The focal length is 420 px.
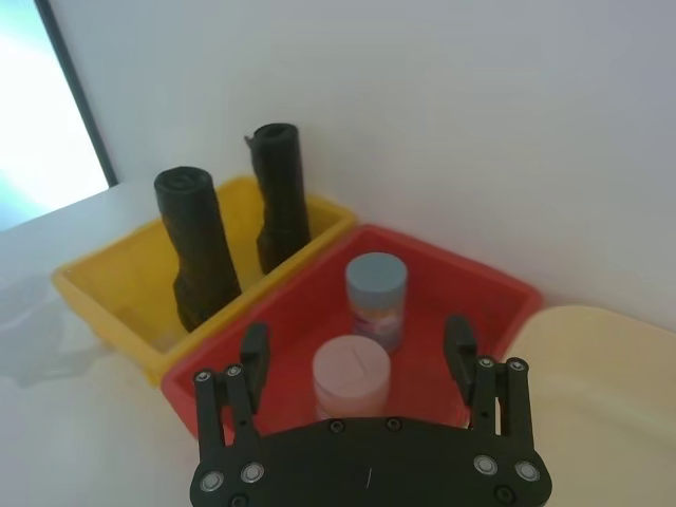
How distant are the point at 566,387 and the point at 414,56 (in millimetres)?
284

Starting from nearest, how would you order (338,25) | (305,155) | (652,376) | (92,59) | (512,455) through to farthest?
(512,455), (652,376), (338,25), (305,155), (92,59)

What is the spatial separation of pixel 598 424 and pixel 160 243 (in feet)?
1.396

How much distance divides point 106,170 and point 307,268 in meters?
0.649

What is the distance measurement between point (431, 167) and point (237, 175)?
29.2 centimetres

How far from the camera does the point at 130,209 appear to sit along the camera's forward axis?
59.3 centimetres

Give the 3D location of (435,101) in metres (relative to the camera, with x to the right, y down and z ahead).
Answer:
(0.074, -0.117, 0.320)

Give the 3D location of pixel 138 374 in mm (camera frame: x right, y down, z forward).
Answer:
(-178, 108, 366)

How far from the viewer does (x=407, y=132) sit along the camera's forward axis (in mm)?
353

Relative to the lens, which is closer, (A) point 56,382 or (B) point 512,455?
(B) point 512,455

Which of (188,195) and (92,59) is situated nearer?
(188,195)

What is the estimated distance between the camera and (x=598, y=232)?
287 millimetres

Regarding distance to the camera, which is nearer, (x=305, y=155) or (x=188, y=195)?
(x=188, y=195)

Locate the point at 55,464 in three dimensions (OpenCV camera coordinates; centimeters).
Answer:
(-21.2, 15.8, 30.7)

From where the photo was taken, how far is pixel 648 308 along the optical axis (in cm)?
28.8

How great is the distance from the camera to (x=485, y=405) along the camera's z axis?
0.134 meters

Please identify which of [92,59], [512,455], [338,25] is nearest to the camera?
[512,455]

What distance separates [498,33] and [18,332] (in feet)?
1.644

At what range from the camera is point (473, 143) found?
0.317 meters

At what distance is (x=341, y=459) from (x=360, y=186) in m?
0.331

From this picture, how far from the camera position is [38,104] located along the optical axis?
2.359 ft

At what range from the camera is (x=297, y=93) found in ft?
1.361

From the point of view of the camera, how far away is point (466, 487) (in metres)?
0.097
